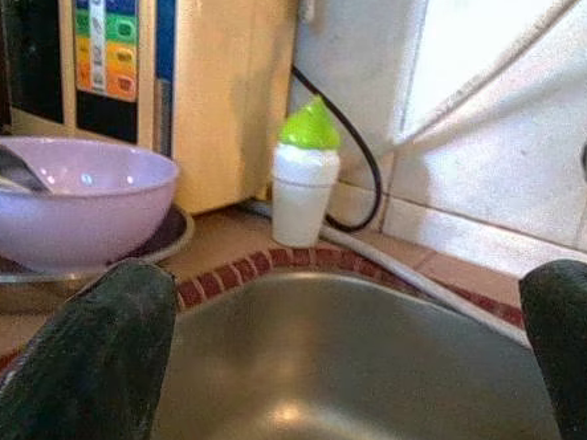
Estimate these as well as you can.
**Question:** Tell me how far into the scene the spot at pixel (418, 346) sits, measured from the camera.
**Answer:** 39.2 centimetres.

**Question:** Say the depth of the spot at pixel (317, 68).
**Answer:** 49.9 centimetres.

**Question:** Does the spot at pixel (123, 325) lie farther from the camera than the spot at pixel (386, 331)?
**Answer:** Nope.

**Question:** camera to the spot at pixel (488, 158) distance pls
**Answer:** 43.3 centimetres.

**Question:** Give me the direct distance from the spot at pixel (418, 346) to the spot at pixel (316, 361).
**Answer:** 8.4 centimetres.

**Question:** What's the spatial distance between the spot at pixel (317, 68) and the spot at pixel (386, 331)?
**Answer:** 25.0 centimetres.

**Question:** How far is the spot at pixel (316, 361) from me, looking through this camera?
**Answer:** 42.3 centimetres.

